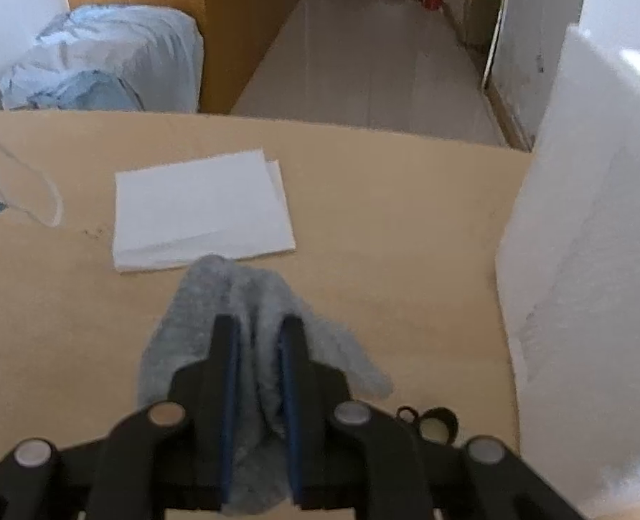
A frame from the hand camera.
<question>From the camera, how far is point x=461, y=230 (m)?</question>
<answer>Its depth is about 0.303 m.</answer>
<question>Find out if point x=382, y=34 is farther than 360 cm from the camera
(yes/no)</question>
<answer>no</answer>
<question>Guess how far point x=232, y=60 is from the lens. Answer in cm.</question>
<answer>The camera is 171.8 cm from point x=232, y=60.</answer>
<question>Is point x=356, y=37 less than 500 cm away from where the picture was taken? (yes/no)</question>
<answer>yes</answer>
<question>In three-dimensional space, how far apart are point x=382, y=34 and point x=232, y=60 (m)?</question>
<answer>Roughly 1.370 m.</answer>
